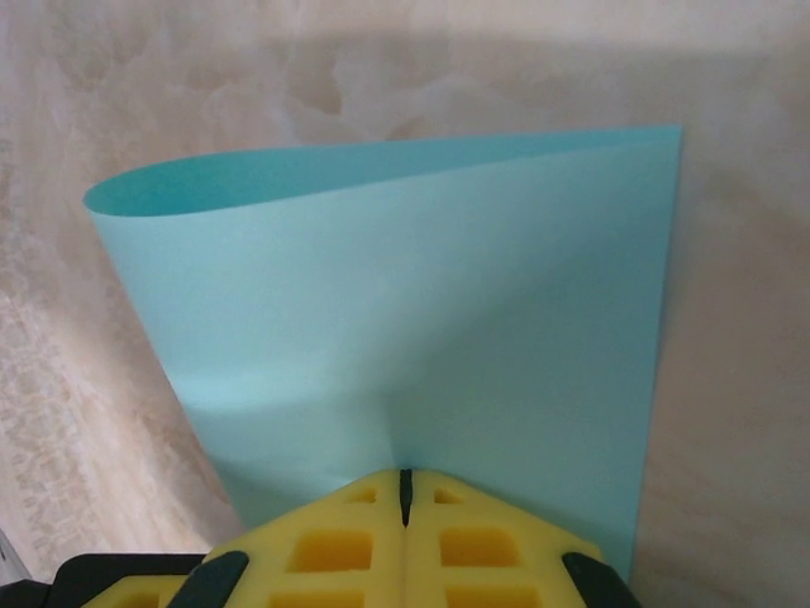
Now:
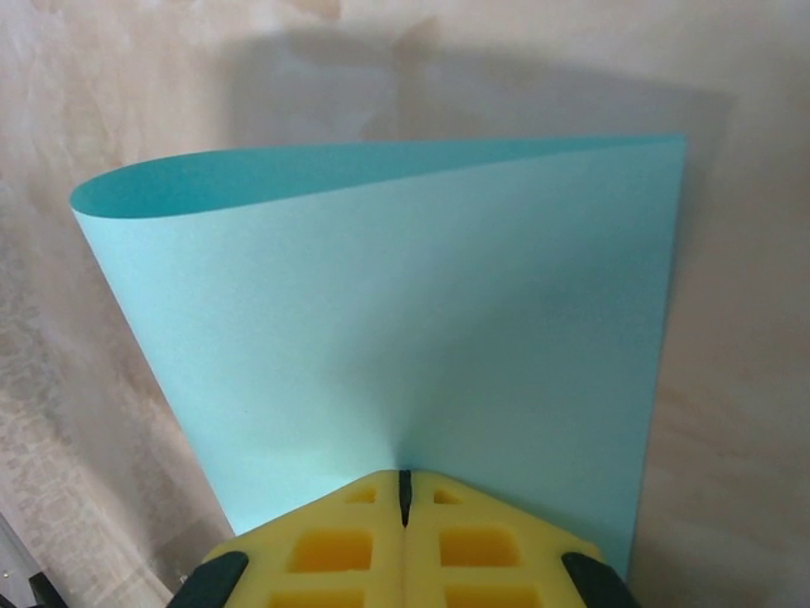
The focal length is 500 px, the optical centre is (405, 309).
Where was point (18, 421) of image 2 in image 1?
[24, 415]
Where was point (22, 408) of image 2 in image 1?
[29, 403]
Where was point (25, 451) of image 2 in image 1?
[32, 445]
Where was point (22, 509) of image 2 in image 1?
[26, 507]
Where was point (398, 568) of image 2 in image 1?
on the gripper
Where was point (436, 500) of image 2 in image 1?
on the gripper
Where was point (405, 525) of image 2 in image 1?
on the gripper
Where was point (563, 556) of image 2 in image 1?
on the gripper
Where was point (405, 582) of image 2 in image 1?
on the gripper
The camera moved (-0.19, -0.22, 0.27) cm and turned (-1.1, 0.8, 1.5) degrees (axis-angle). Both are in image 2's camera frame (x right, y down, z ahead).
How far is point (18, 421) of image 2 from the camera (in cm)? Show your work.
Match in image 1: (24, 415)
Lens distortion: small
Without the rotation = (24, 415) rotated by (1.1, -0.8, -1.5) degrees = (17, 416)
Disparity in y = 416 - 421 = -5 px, too small to triangulate
Depth by eye ≈ 31.7 cm
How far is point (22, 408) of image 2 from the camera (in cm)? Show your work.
Match in image 1: (29, 403)
Lens distortion: small
Without the rotation = (29, 403) rotated by (1.1, -0.8, -1.5) degrees = (22, 404)
Disparity in y = 404 - 408 = -4 px, too small to triangulate
Depth by eye ≈ 30.0 cm
